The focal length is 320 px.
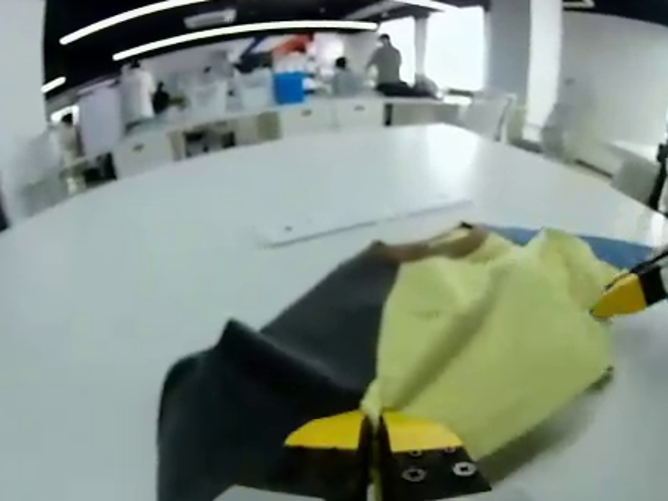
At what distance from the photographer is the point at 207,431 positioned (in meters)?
0.148

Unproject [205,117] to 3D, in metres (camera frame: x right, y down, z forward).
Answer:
(-0.865, -0.888, 1.901)

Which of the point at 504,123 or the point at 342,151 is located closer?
the point at 342,151

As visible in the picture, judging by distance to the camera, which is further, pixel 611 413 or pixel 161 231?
pixel 161 231

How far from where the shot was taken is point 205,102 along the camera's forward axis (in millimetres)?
1858

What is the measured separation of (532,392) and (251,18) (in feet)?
22.214

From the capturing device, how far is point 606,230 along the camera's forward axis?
0.356m

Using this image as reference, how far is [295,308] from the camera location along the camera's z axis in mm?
253

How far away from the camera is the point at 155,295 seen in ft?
0.935

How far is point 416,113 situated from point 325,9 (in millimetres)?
3816

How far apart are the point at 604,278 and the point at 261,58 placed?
233.70 inches

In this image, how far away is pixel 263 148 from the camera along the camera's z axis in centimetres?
79.5

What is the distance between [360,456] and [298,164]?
0.596 metres

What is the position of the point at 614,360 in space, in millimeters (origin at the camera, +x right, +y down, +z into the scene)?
(214, 81, 167)

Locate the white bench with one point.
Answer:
(55,346)

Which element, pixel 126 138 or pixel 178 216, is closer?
pixel 178 216

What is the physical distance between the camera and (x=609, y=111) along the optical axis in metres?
2.700

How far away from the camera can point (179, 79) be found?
4931 mm
